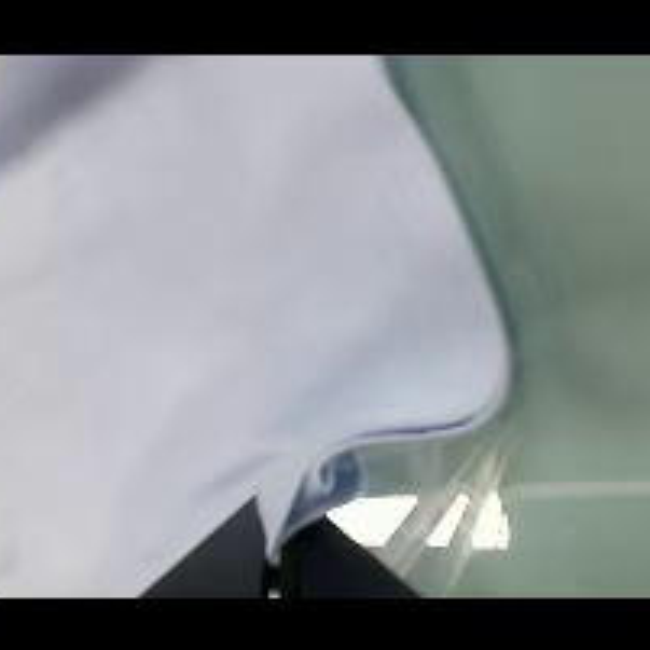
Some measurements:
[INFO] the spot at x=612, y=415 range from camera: 171 millimetres
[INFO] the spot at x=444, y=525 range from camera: 211 millimetres
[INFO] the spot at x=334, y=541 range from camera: 156 millimetres
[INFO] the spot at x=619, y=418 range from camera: 170 millimetres
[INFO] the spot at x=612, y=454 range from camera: 175 millimetres
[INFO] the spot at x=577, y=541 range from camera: 190 millimetres
